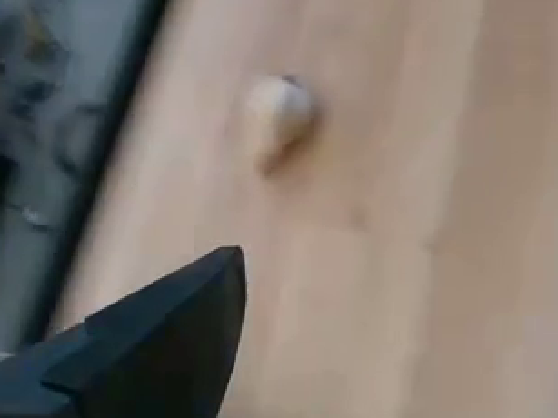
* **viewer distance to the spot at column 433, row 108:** 32.5 centimeters
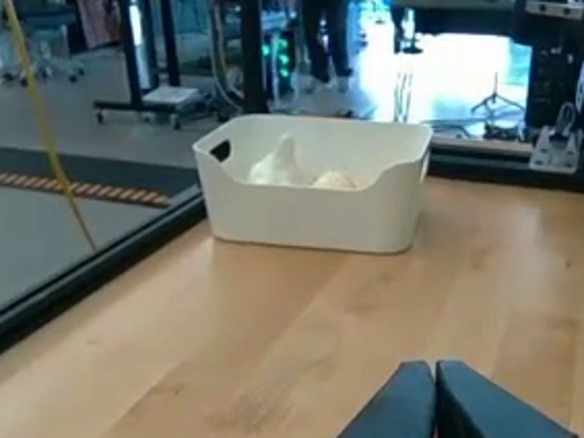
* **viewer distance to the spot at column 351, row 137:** 66.7 centimeters
